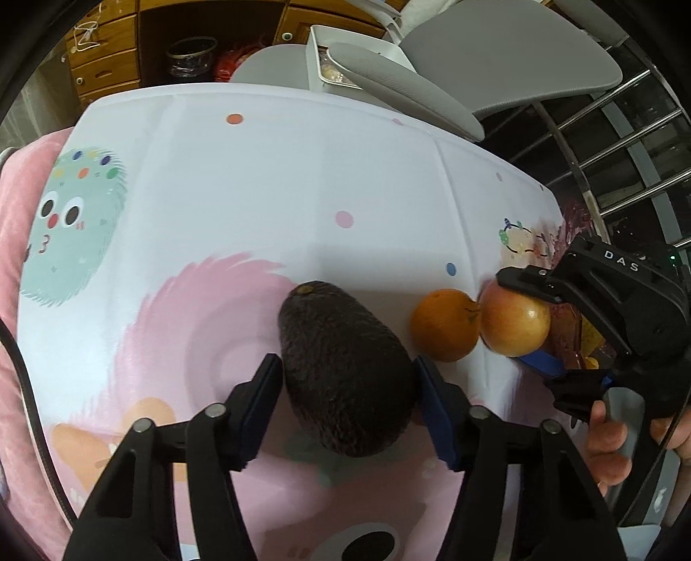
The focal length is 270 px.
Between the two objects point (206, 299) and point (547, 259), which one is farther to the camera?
point (547, 259)

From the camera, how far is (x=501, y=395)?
18.8cm

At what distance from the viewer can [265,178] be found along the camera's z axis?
152 millimetres

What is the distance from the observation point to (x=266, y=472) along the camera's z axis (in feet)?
0.379

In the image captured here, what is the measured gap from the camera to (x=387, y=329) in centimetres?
11.0

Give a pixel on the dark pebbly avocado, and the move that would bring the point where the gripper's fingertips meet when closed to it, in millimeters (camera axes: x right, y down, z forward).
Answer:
(341, 371), offset (0, -6, -38)

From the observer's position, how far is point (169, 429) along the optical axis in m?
0.066

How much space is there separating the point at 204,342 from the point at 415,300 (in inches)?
5.15

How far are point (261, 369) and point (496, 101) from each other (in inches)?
19.13

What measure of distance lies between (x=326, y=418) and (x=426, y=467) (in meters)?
0.114

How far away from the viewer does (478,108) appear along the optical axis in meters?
0.321

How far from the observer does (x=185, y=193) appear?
0.131m

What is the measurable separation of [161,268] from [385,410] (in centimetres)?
13.0

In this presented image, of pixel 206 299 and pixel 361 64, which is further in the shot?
pixel 361 64

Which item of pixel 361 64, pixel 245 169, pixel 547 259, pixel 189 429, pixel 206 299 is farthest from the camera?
pixel 547 259

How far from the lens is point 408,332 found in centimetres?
16.5

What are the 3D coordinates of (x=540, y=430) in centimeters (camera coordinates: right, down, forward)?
(6.4, 4.5, 6.0)

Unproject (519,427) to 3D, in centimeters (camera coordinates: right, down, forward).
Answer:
(5.9, 4.6, 6.7)
